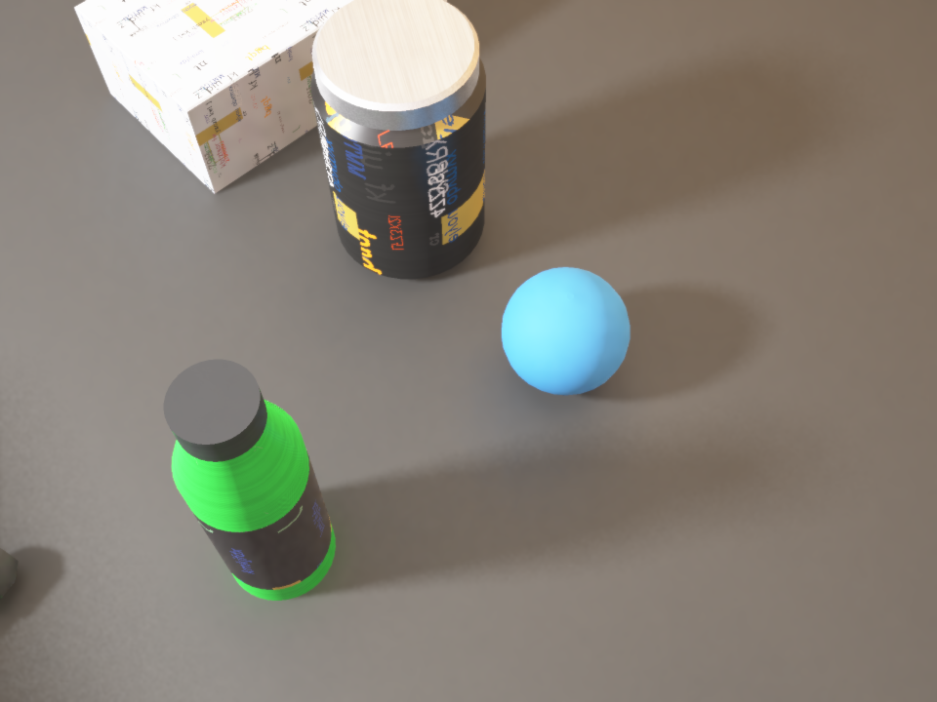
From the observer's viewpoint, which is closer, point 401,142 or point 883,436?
point 401,142

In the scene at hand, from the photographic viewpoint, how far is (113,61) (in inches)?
20.80

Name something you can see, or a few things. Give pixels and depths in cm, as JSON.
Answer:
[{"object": "bottle", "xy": [248, 481], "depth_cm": 34.1}, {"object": "ball", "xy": [565, 331], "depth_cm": 43.4}]

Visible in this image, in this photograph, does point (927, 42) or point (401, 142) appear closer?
point (401, 142)

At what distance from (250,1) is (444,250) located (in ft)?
0.537

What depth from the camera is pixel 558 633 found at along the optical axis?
424 millimetres

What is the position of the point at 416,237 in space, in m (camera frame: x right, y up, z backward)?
(-0.024, 0.052, -0.475)

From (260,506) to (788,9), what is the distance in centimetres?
43.9

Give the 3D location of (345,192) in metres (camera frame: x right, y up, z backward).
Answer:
(-0.055, 0.070, -0.463)

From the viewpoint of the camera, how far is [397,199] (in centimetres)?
45.1

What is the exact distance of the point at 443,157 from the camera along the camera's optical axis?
435 mm

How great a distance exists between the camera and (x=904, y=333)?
0.494 meters

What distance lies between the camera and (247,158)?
0.538m

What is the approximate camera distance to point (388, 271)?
0.500 meters

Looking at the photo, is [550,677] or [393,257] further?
[393,257]

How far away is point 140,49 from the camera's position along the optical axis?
505 millimetres

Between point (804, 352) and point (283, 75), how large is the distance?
0.938 ft

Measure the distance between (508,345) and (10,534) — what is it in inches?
8.99
